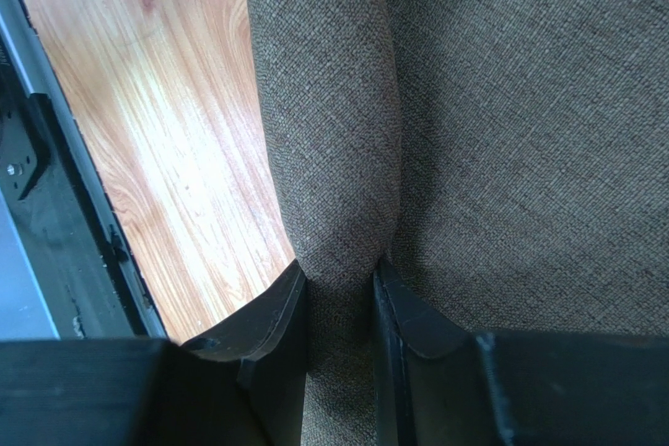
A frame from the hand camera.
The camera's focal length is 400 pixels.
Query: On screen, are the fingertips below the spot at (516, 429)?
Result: no
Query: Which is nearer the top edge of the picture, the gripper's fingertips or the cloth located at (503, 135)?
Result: the cloth located at (503, 135)
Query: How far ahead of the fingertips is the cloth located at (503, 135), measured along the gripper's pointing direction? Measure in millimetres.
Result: 14 millimetres
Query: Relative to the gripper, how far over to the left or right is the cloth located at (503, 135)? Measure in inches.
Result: 1.9 inches right
